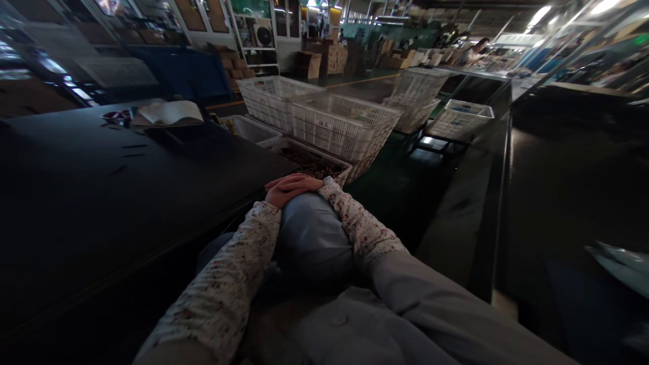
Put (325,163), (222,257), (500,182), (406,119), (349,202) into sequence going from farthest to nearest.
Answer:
(406,119), (325,163), (500,182), (349,202), (222,257)

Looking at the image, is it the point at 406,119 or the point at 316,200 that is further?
the point at 406,119

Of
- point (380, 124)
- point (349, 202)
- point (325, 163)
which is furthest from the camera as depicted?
point (325, 163)

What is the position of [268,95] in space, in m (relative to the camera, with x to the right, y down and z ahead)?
(-0.334, -0.730, 0.996)

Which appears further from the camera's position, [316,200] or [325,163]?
[325,163]

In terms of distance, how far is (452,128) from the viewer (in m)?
1.611

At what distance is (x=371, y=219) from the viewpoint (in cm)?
33.1

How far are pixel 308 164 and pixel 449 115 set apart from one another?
63.48 inches

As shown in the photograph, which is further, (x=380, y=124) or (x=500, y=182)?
(x=380, y=124)

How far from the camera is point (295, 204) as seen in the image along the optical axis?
12.73 inches

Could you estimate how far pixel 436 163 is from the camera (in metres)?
1.725

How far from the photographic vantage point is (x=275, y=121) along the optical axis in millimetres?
1164

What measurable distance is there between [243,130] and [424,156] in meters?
1.990

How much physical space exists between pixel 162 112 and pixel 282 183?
57.8 cm

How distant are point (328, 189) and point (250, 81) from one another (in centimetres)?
145.1

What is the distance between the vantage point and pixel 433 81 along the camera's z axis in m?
1.248

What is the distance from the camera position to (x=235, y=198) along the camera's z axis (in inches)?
16.23

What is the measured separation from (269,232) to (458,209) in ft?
2.671

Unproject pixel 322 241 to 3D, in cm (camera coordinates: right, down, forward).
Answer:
(0.1, 14.0, 28.8)

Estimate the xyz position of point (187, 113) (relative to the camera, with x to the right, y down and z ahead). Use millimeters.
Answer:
(-460, -316, 545)

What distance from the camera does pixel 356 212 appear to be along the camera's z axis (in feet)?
1.094

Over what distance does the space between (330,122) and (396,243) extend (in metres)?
0.821

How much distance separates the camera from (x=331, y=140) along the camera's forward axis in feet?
3.161
